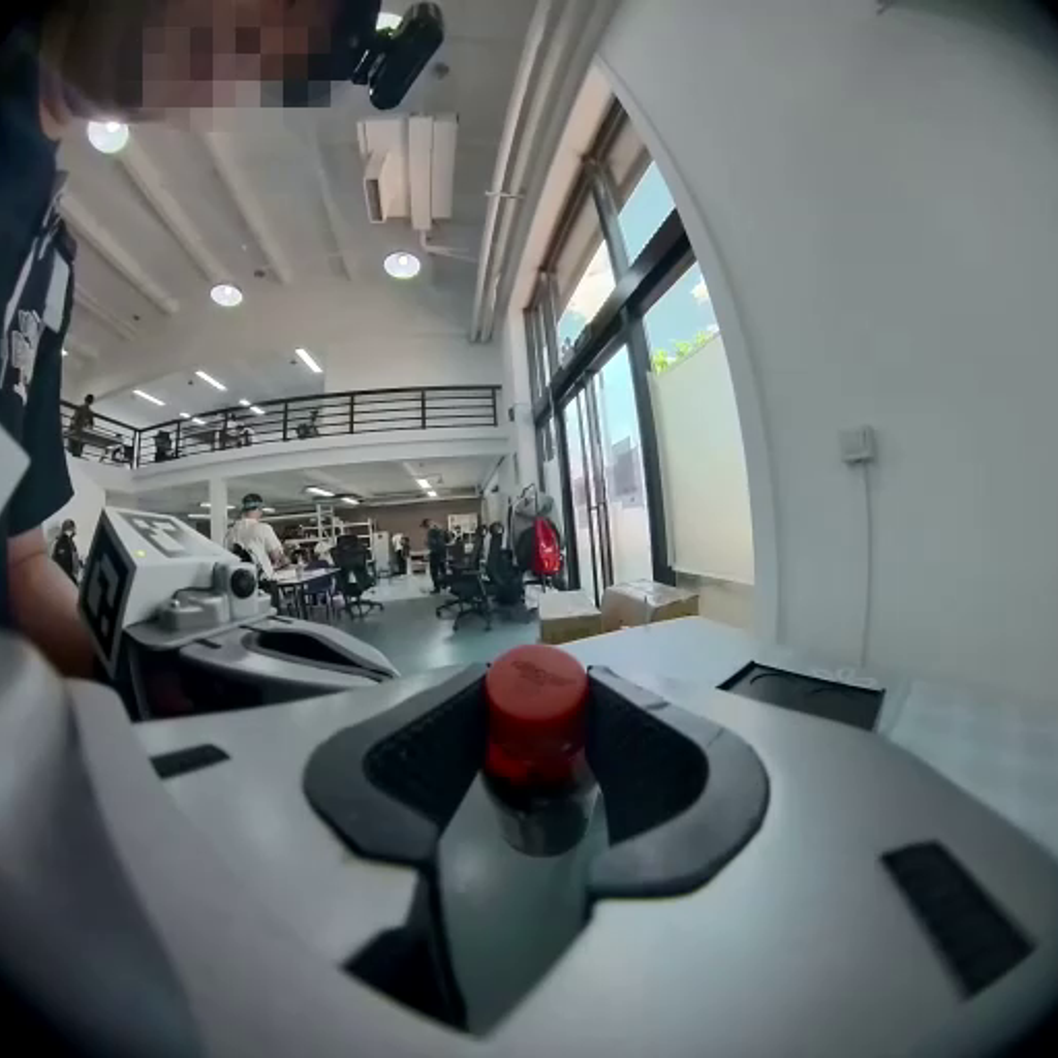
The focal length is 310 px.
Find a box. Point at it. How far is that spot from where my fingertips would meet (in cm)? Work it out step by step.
Where the fingertips would meet: at (523, 666), depth ≈ 10.7 cm
Box: at (569, 614), depth ≈ 139.7 cm
Ahead = object depth - fingertip depth = 139.7 - 10.7 = 129.0 cm
Right of the fingertips ≈ 12.9 cm
Down from the fingertips ≈ 38.3 cm
Distance = sqrt(ahead^2 + right^2 + down^2) = sqrt(129.0^2 + 12.9^2 + 38.3^2) = 135.2 cm
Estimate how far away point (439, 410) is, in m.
5.147
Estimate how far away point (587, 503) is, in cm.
299.3
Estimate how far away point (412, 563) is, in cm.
587.2
